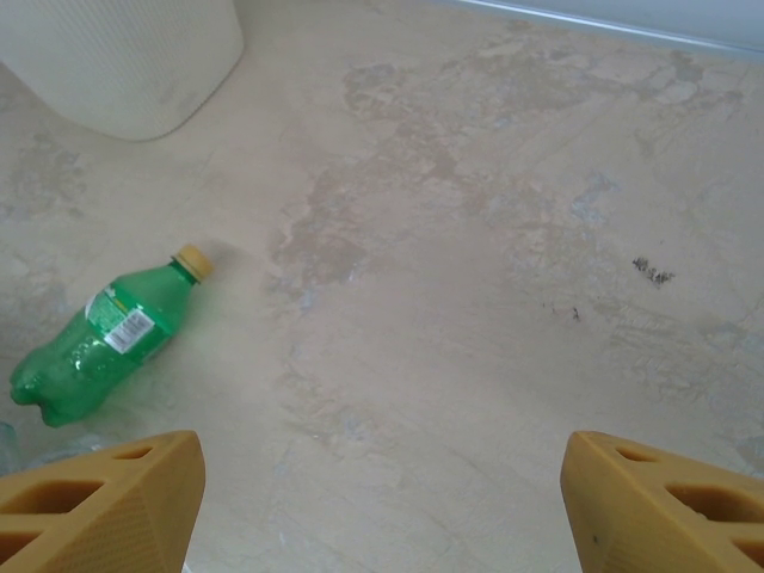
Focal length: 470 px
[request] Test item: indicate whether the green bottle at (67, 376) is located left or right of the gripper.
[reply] To grasp the green bottle at (67, 376), the jaws have to slide left.
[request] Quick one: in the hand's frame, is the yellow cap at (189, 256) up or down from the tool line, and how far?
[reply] The up/down move of the end effector in its own frame that lines it up with the yellow cap at (189, 256) is 7.7 cm down.
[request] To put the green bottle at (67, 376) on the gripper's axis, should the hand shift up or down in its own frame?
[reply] In the gripper's frame, the vertical direction toward the green bottle at (67, 376) is down.
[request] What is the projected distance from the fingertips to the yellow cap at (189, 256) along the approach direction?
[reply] Depth-wise, along the approach, the yellow cap at (189, 256) lies in front of the fingers by 27.5 cm.
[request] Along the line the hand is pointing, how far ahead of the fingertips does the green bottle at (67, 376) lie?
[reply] Depth-wise, along the approach, the green bottle at (67, 376) lies in front of the fingers by 18.9 cm.
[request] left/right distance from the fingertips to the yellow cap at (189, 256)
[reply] The side offset from the fingertips to the yellow cap at (189, 256) works out to 15.6 cm left.
